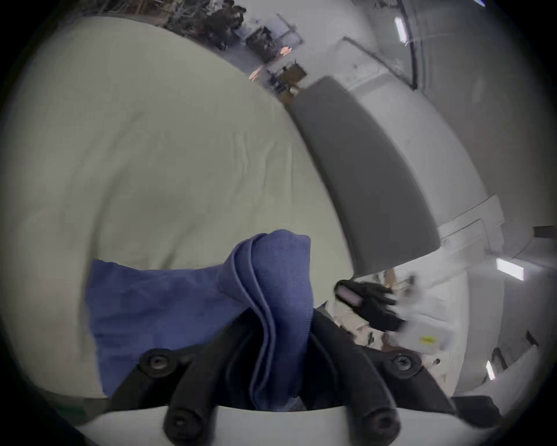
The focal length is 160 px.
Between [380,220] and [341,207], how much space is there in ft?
0.754

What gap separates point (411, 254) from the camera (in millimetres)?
637

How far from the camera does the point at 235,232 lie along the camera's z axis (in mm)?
319

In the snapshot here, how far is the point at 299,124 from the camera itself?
1069 millimetres

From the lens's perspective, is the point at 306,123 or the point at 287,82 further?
the point at 287,82

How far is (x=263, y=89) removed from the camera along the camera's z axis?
3.305ft

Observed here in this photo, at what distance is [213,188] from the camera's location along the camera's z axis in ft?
1.042

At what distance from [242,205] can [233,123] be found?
0.325 metres

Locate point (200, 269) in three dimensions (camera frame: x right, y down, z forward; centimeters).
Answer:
(-11.9, 7.0, 23.0)

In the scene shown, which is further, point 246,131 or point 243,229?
point 246,131

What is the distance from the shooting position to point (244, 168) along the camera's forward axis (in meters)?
0.425

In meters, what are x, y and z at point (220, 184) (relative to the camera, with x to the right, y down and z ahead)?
(-0.127, -0.084, 0.336)

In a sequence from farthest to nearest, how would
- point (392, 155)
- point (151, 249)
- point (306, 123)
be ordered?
point (306, 123)
point (392, 155)
point (151, 249)

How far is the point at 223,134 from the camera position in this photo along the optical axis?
41.4 centimetres

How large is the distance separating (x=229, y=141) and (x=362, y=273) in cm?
86.1

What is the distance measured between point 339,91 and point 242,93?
696mm

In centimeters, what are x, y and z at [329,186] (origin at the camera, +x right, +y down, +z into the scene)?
(29.8, -21.9, 92.4)

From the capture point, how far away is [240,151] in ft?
1.461

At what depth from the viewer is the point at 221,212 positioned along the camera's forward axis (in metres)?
0.311

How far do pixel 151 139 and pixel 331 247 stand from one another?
68.5cm

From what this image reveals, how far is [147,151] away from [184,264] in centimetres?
21.8

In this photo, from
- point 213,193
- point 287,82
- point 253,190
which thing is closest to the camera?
point 213,193
